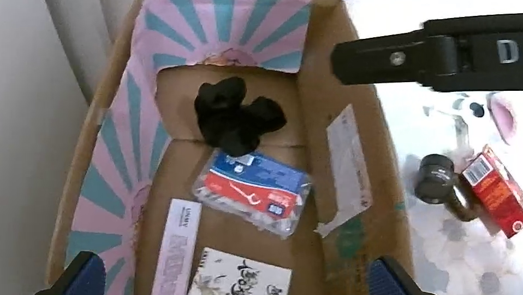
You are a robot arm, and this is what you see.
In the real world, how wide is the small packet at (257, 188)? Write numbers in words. five centimetres
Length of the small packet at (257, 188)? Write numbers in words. eight centimetres
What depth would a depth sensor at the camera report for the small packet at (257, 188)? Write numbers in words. twenty-six centimetres
